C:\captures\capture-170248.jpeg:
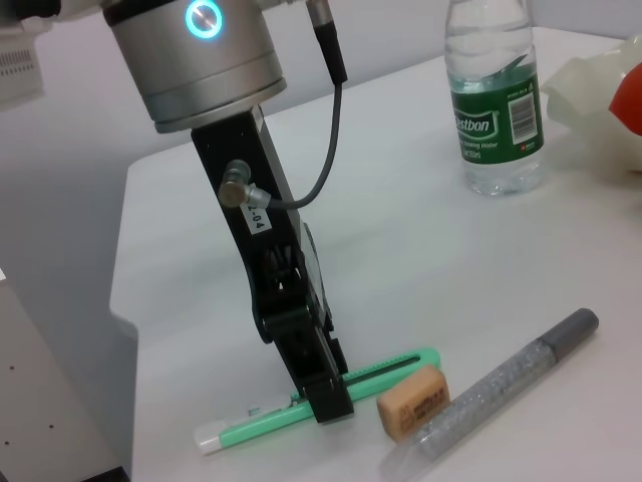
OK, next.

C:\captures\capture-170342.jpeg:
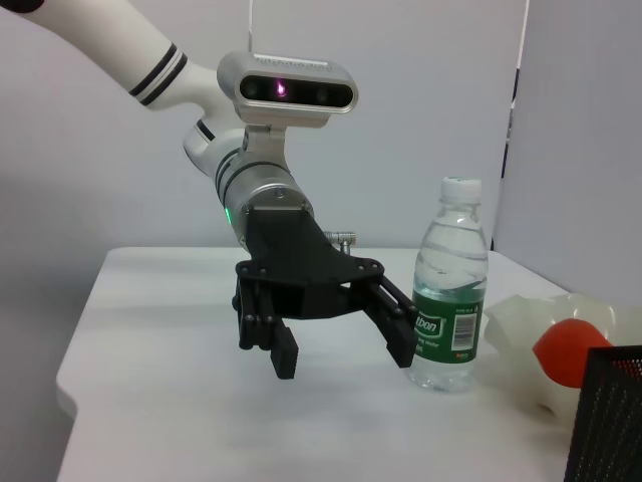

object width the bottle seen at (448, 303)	6.0 cm
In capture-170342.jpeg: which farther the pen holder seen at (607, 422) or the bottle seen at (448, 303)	the bottle
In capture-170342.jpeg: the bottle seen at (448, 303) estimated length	17.9 cm
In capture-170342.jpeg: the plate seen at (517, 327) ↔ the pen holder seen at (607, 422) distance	24.0 cm
